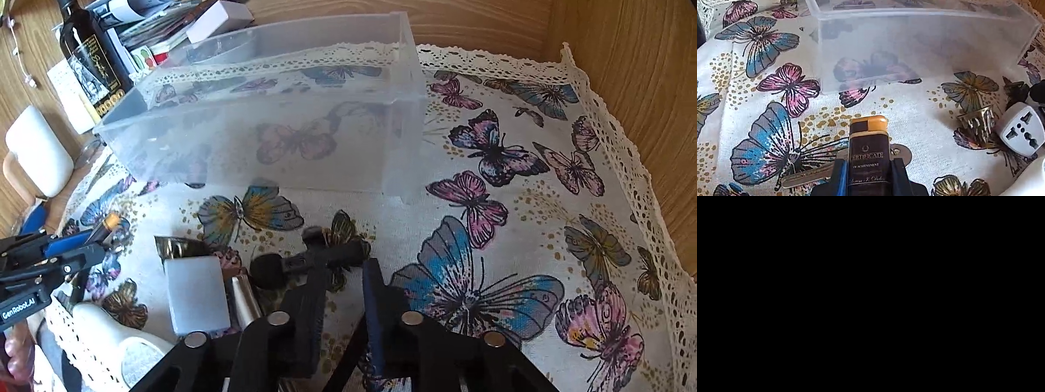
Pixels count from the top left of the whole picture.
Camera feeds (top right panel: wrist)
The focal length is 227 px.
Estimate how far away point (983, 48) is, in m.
0.201
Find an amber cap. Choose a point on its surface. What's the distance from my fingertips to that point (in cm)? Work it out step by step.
Where the fingertips would meet: pixel (870, 167), depth ≈ 13.1 cm
Amber cap: pixel (877, 123), depth ≈ 12.6 cm
Ahead = object depth - fingertip depth = 12.6 - 13.1 = -0.5 cm
Right of the fingertips ≈ 0.4 cm
Down from the fingertips ≈ -2.6 cm
Distance = √(ahead² + right² + down²) = √((-0.5)² + 0.4² + (-2.6)²) = 2.7 cm
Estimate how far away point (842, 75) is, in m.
0.168
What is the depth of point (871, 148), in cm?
11.4
